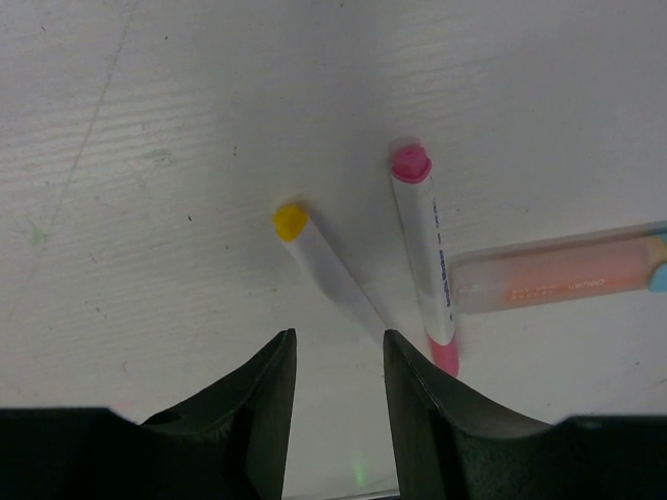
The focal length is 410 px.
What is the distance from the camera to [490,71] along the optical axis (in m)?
0.12

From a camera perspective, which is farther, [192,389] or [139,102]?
[192,389]

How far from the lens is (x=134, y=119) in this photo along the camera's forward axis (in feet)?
0.39

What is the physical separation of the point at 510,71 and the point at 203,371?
18.1 cm

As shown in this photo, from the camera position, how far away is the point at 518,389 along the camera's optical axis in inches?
9.04

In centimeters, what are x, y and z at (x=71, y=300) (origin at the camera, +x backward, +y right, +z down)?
(-16.5, -11.0, 1.8)

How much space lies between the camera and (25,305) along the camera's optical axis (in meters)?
0.17

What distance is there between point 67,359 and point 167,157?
0.12 metres

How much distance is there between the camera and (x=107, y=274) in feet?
0.52

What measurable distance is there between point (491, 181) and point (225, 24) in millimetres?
95

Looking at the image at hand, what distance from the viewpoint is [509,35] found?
0.364ft

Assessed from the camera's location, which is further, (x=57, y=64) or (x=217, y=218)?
(x=217, y=218)

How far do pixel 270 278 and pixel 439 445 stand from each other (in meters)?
0.11

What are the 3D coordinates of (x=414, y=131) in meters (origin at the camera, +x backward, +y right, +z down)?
(-0.127, 0.022, -0.039)

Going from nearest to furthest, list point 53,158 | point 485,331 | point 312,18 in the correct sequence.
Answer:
point 312,18, point 53,158, point 485,331

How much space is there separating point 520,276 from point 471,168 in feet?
0.17

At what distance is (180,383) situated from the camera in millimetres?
207

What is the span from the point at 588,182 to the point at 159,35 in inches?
5.62

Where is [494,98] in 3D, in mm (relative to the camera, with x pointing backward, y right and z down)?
(-122, 46, -47)

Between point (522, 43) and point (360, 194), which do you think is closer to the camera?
point (522, 43)

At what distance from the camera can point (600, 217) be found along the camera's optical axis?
0.15 meters

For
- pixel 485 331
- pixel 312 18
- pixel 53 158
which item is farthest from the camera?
pixel 485 331

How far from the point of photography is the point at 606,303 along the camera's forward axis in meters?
0.19
